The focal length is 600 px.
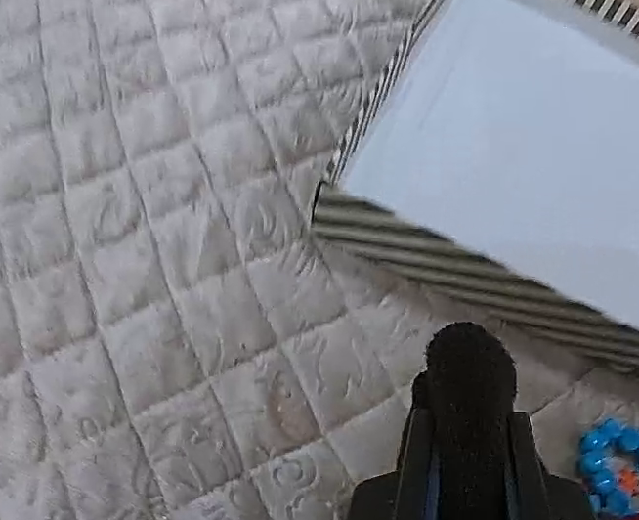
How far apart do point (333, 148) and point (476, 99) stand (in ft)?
0.269

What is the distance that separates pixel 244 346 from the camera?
216 mm

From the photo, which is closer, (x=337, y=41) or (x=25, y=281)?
(x=25, y=281)

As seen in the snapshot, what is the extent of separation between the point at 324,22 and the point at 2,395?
9.47 inches

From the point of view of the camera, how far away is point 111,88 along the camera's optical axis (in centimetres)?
27.1

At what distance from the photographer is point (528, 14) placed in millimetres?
337

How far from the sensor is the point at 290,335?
22.2 cm

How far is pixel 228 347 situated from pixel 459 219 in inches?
4.42

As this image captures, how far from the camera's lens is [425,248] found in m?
0.215

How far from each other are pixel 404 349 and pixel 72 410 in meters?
0.125

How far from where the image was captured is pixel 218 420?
0.658 feet

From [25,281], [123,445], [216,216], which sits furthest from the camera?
[216,216]

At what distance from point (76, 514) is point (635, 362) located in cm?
21.6

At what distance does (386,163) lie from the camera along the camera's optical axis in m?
0.264

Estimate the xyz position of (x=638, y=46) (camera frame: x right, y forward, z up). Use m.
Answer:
(0.193, 0.324, 0.139)

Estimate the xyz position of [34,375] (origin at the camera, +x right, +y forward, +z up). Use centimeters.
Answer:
(-10.5, 19.9, -3.9)

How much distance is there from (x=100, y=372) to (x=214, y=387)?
0.042 meters

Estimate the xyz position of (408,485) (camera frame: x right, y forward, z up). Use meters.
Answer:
(0.013, 0.089, -0.035)

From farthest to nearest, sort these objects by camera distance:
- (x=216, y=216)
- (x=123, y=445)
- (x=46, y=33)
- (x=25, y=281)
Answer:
(x=46, y=33) → (x=216, y=216) → (x=25, y=281) → (x=123, y=445)

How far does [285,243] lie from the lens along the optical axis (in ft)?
0.790

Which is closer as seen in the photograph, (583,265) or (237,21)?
(583,265)

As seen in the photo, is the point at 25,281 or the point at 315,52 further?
the point at 315,52

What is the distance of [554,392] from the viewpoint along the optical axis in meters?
0.222
